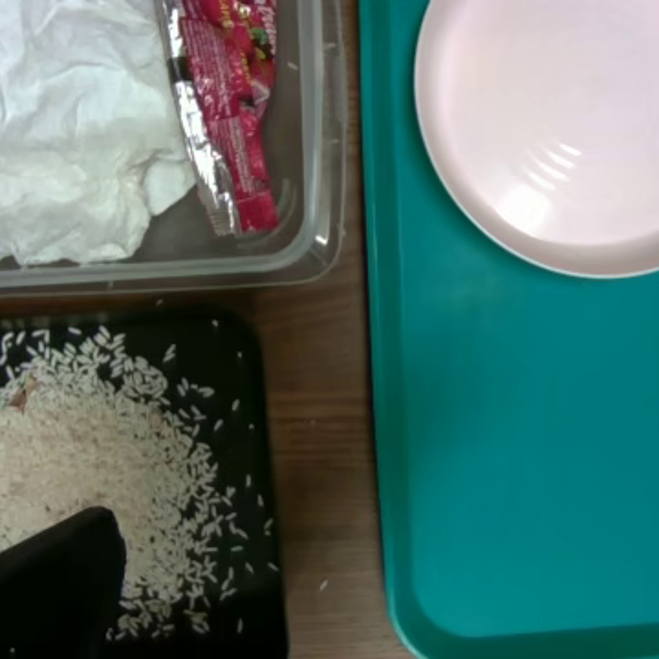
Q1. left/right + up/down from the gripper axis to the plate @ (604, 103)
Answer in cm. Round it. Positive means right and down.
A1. 10, -4

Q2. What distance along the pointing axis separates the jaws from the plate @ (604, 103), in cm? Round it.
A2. 25

